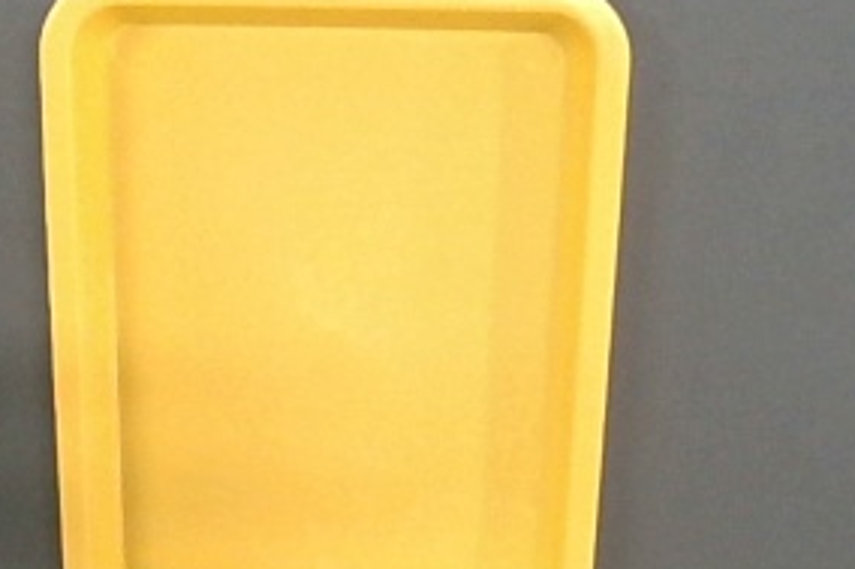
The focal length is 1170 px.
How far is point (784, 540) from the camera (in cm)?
59.9
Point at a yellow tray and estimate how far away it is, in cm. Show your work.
Position in the image: (335, 188)
Opposite edges: (53, 308), (609, 319)
Size in pixels = √((609 − 53)² + (319 − 308)²) = 556 px
Actual size ≈ 26.1 cm
Depth = focal length × actual size ÷ size in pixels = 1170 × 26.1 ÷ 556 = 54.9 cm
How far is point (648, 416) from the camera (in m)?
0.585
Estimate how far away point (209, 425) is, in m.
0.590
